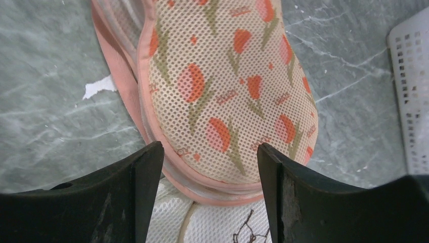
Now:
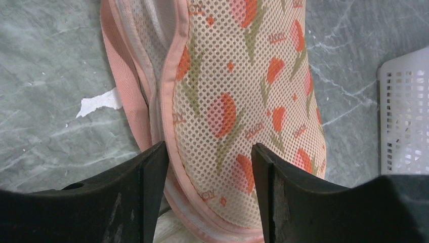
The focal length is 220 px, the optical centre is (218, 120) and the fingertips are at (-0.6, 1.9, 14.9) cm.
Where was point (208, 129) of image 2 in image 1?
[179, 95]
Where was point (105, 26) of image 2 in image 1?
[97, 23]
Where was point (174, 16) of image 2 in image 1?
[142, 4]
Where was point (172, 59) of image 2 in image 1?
[144, 40]
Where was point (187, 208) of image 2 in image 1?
[172, 168]
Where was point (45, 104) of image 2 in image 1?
[59, 89]
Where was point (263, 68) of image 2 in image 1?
[228, 39]
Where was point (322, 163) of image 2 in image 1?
[310, 129]
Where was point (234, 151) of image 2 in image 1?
[206, 114]
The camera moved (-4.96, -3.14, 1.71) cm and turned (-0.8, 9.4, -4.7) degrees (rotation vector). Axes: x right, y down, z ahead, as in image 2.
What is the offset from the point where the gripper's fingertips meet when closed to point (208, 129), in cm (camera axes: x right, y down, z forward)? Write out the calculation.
In image 1: (179, 95)
Lens distortion: small
Without the rotation = (179, 95) rotated by (0.8, -9.4, 4.7) degrees = (143, 86)
Disparity in x = 143 - 208 = -65 px
Pixels from centre = 143 - 218 = -75 px
Depth = (focal length * move right - pixels from centre * move ahead) / disparity = (220 * (-4.96) - (-75) * 1.71) / (-65) = (-1091.2 - (-128.25)) / (-65) = -962.95 / (-65) = 14.8 cm
Right of the camera = (x - centre x) * depth / focal length = (208 - 218) * 14.8 / 220 = -0.7 cm
Down from the camera = (y - centre y) * depth / focal length = (129 - 120) * 14.8 / 220 = 0.6 cm
From the fingertips = (right, down, depth) - fingertips = (-0.7, 0.6, 14.8) - (-0.6, 1.9, 14.9) = (-0.1, -1.3, -0.1) cm
Is that point where the fingertips would close? maybe
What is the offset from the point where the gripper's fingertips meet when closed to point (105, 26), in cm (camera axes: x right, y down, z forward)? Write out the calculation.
In image 1: (97, 23)
Lens distortion: small
Without the rotation = (97, 23) rotated by (0.8, -9.4, 4.7) degrees = (54, -4)
Disparity in x = 54 - 105 = -51 px
Pixels from centre = 54 - 218 = -164 px
Depth = (focal length * move right - pixels from centre * move ahead) / disparity = (220 * (-4.96) - (-164) * 1.71) / (-51) = (-1091.2 - (-280.44)) / (-51) = -810.76 / (-51) = 15.9 cm
Right of the camera = (x - centre x) * depth / focal length = (105 - 218) * 15.9 / 220 = -8.2 cm
Down from the camera = (y - centre y) * depth / focal length = (26 - 120) * 15.9 / 220 = -6.8 cm
From the fingertips = (right, down, depth) - fingertips = (-8.2, -6.8, 15.9) - (-0.6, 1.9, 14.9) = (-7.6, -8.7, 1.0) cm
Is that point where the fingertips would close? no
